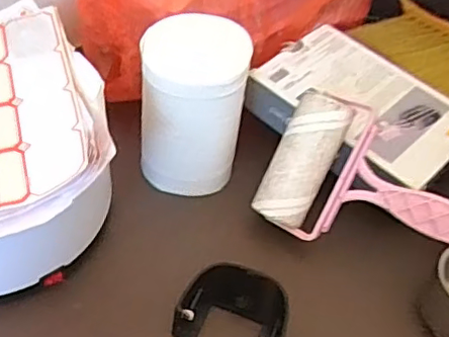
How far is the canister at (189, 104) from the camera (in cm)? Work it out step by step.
Edges: (194, 13), (194, 197)
Actual span ≈ 14.6 cm
Span in pixels = 197 − 13 = 184 px
Focal length ≈ 590 px
Depth = focal length × actual span ÷ span in pixels = 590 × 14.6 ÷ 184 = 46.8 cm
